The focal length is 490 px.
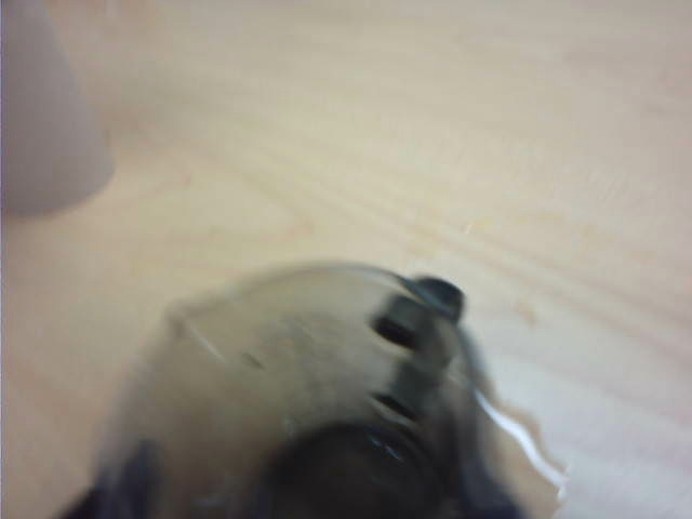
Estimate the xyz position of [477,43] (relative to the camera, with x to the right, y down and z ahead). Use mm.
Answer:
(76, -131, 302)

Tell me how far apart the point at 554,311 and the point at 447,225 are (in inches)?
2.11

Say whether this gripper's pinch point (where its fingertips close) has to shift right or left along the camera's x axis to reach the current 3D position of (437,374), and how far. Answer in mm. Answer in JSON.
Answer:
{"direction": "right", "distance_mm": 34}

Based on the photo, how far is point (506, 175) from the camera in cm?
21.0

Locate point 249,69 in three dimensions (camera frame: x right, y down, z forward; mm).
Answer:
(-66, -120, 315)

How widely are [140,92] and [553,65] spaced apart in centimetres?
24.7

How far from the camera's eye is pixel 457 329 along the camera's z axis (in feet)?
0.52

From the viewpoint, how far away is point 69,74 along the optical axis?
0.21m

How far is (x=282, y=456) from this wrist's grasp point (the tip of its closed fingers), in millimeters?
45

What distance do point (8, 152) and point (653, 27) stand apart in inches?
13.47

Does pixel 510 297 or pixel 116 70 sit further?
pixel 116 70

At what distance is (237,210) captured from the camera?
21.6 cm

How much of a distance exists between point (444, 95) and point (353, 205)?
9.8 centimetres

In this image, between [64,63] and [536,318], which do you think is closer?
[536,318]

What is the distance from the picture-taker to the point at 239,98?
289 millimetres

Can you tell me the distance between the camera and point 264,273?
0.19m

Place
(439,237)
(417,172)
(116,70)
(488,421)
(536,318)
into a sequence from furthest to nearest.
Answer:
(116,70), (417,172), (439,237), (536,318), (488,421)

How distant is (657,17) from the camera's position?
0.30 m

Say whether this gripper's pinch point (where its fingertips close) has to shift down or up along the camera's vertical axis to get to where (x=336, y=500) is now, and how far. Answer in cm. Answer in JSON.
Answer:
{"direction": "down", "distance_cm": 2.4}

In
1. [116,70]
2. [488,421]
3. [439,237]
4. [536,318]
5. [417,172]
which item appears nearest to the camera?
[488,421]

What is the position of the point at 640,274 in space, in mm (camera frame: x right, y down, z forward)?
(96, 5, 165)

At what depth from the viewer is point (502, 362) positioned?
0.15 meters

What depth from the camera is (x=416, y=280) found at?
0.17m

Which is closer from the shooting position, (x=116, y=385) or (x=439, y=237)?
(x=116, y=385)

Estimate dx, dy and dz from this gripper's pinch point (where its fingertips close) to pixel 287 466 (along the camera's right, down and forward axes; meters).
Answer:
(-0.009, 0.019, 0.038)

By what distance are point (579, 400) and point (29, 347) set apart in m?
0.18

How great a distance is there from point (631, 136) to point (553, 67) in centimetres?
7.4
